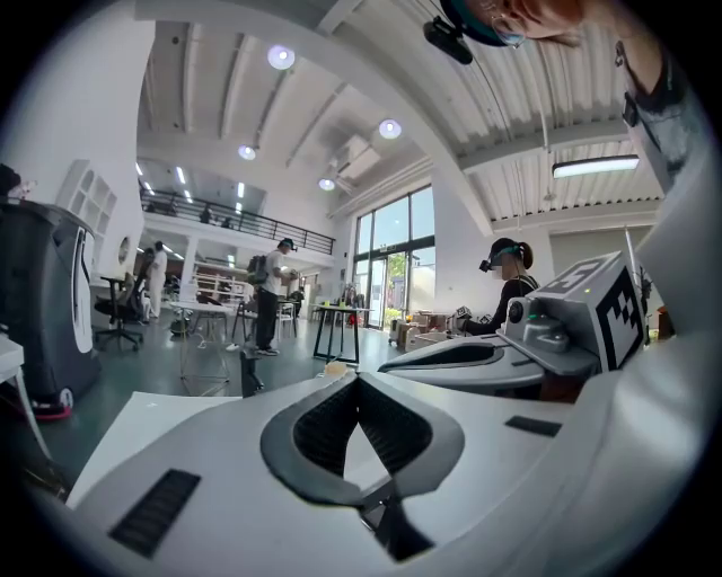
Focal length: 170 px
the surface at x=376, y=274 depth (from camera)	5.82 m
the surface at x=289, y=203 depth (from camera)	6.35 m
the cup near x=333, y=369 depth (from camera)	0.55 m
